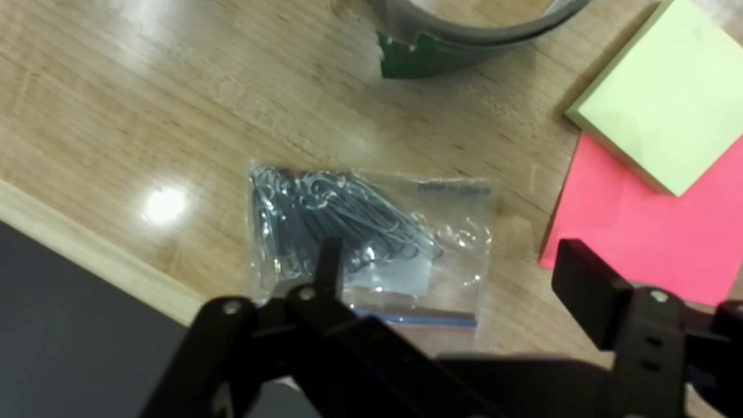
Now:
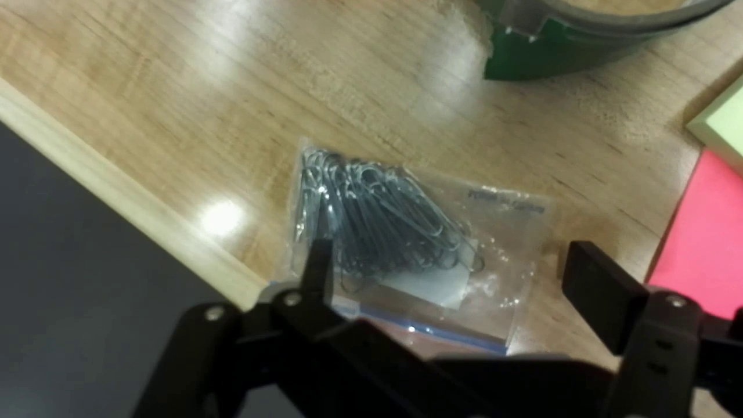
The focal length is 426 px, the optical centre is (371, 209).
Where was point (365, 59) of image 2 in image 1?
[265, 63]
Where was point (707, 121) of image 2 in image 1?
[580, 110]
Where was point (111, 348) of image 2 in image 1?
[41, 371]
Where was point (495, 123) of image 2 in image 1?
[397, 120]
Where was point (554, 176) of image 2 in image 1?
[454, 167]
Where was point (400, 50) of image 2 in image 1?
[298, 53]
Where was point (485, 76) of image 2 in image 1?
[383, 76]
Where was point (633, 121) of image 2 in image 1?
[520, 111]
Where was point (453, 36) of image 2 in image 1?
[349, 37]
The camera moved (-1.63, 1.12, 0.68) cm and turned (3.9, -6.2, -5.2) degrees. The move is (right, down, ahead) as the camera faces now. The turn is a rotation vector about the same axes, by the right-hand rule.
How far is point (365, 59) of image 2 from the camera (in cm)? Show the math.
In image 1: (265, 63)
Lens distortion: small
Corrected for the turn = (265, 63) rotated by (-3.9, 6.2, 5.2) degrees = (326, 91)
Parallax in x = 326 - 365 = -39 px
Pixels from centre = 326 - 371 = -45 px
Depth = (focal length * move right - pixels from centre * move ahead) / parallax = (426 * (-1.63) - (-45) * 0.68) / (-39) = (-694.38 - (-30.6)) / (-39) = -663.78 / (-39) = 17.0 cm
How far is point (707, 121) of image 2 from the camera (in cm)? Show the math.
In image 1: (580, 110)
Lens distortion: small
Corrected for the turn = (580, 110) rotated by (-3.9, 6.2, 5.2) degrees = (645, 157)
Parallax in x = 645 - 707 = -62 px
Pixels from centre = 645 - 371 = 274 px
Depth = (focal length * move right - pixels from centre * move ahead) / parallax = (426 * (-1.63) - 274 * 0.68) / (-62) = (-694.38 - 186.32) / (-62) = -880.7 / (-62) = 14.2 cm
